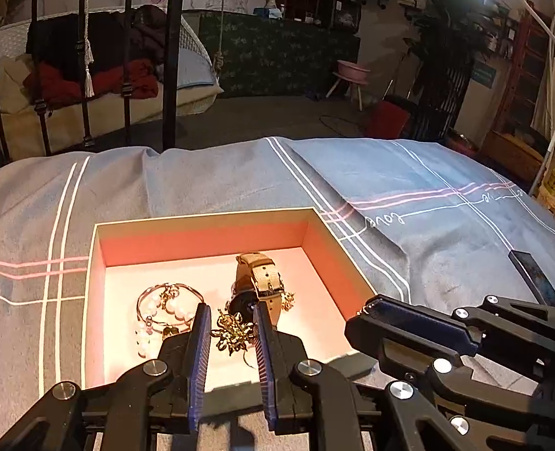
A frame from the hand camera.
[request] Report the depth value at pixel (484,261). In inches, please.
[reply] approximately 13.5 inches
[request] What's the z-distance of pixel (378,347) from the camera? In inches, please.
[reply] approximately 4.6 inches
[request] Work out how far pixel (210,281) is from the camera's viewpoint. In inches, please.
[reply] approximately 9.9 inches
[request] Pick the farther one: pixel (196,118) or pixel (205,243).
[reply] pixel (196,118)
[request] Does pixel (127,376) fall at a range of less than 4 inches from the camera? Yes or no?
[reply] yes
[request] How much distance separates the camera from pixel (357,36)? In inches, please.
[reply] approximately 110.5 inches
